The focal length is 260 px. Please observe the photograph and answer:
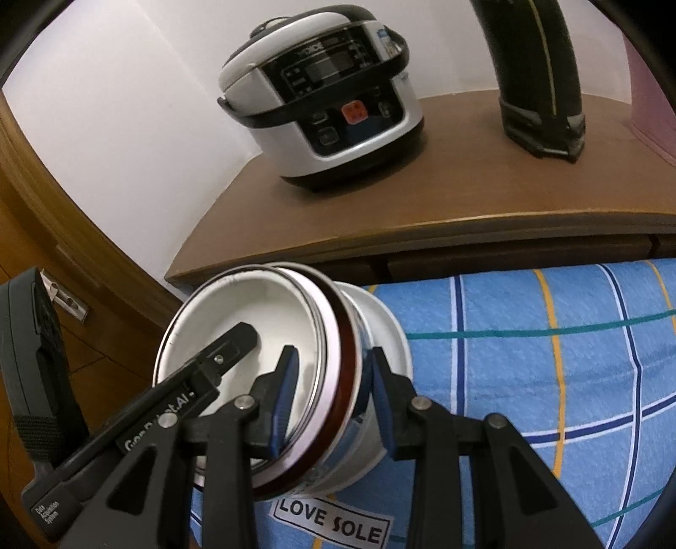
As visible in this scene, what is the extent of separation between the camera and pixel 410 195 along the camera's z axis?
225mm

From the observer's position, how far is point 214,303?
146mm

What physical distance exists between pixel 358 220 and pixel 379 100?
0.12 m

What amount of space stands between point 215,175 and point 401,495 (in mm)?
624

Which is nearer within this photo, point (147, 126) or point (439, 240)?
point (439, 240)

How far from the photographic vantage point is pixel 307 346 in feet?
0.45

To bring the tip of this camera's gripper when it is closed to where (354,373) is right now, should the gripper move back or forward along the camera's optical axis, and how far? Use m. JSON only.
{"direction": "back", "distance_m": 0.039}

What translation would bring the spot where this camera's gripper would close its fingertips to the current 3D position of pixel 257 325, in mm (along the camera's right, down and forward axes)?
(-46, -14, 26)

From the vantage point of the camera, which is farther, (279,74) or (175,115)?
(175,115)

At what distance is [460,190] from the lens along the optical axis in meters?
0.20

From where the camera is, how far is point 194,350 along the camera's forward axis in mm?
144

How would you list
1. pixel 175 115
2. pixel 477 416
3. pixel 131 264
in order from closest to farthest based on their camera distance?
pixel 477 416 < pixel 131 264 < pixel 175 115

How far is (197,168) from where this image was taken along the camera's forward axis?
45.6cm

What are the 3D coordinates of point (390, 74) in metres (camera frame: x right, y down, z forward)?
(0.057, -0.204, 0.179)

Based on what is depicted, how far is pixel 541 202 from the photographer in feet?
0.49

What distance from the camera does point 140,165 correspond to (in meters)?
0.34

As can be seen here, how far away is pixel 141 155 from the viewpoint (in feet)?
1.09

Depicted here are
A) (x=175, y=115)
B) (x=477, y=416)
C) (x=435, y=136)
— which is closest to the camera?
(x=477, y=416)

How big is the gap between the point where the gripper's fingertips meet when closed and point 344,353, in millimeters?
37

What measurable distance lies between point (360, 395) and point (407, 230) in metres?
0.15

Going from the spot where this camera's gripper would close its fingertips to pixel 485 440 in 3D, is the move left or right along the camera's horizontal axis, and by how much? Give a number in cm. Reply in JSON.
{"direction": "right", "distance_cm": 4.7}

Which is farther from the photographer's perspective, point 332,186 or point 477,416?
point 332,186

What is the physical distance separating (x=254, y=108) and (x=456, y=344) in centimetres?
27.5

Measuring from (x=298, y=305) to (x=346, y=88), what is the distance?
196mm

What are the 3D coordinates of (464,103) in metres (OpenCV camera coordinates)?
(0.231, -0.318, 0.314)

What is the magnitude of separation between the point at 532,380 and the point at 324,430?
14.8 cm

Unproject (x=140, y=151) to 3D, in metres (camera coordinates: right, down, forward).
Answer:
(-0.351, -0.254, 0.331)
